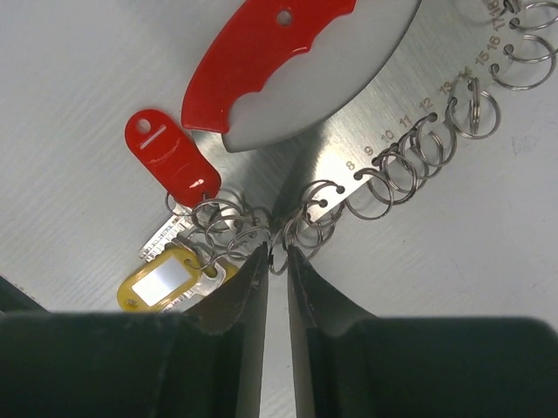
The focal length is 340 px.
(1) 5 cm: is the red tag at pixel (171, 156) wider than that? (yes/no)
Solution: No
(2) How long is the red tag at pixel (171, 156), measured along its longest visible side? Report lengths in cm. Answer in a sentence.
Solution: It's about 4.7 cm long.
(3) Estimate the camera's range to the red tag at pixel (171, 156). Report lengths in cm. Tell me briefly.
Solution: Estimated at 14.8 cm.
